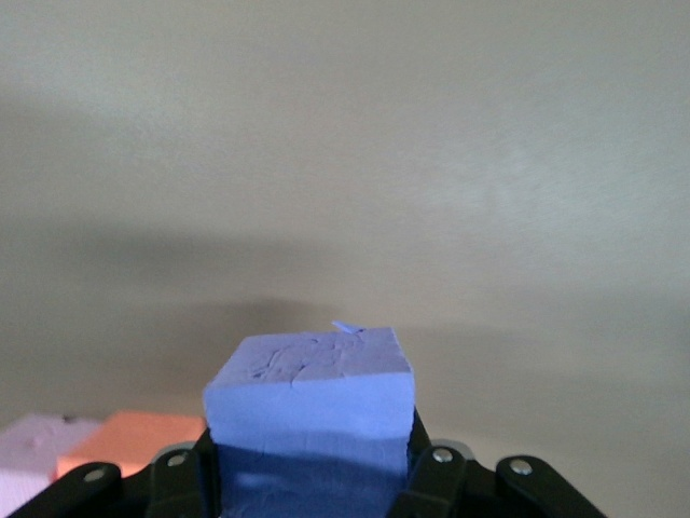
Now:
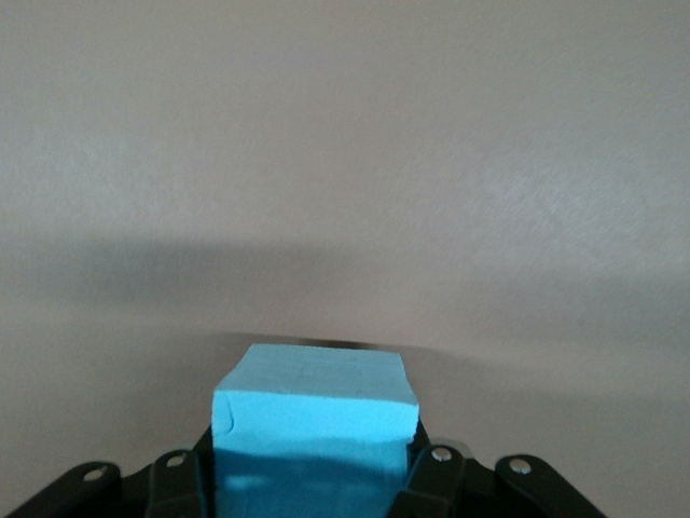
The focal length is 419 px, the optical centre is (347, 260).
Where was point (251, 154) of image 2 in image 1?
[205, 69]
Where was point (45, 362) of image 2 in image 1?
[42, 221]
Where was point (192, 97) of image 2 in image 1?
[161, 22]
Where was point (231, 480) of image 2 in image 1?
moved
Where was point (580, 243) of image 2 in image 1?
[445, 149]
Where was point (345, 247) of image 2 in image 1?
[272, 143]
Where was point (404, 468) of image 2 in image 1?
moved
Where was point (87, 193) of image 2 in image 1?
[78, 92]
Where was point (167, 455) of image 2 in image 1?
on the gripper
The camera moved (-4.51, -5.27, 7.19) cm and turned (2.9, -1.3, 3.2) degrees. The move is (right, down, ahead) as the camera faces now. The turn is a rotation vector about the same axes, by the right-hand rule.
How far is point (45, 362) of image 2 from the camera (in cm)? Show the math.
Match in image 1: (42, 221)
Lens distortion: small
With the camera's turn undone = (42, 221) rotated by (-2.9, 1.3, -3.2) degrees = (56, 259)
Shift in y = 259 − 362 = -103 px
Pixels from centre = 259 − 260 = -1 px
Depth = (focal length × move down − pixels from centre × move ahead) ÷ shift = (419 × (-5.27) − (-1) × 7.19) ÷ (-103) = (-2208.13 − (-7.19)) ÷ (-103) = -2200.94 ÷ (-103) = 21.4 cm
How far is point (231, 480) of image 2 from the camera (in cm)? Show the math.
Match in image 1: it moved, so can't triangulate
Depth ≈ 12.2 cm
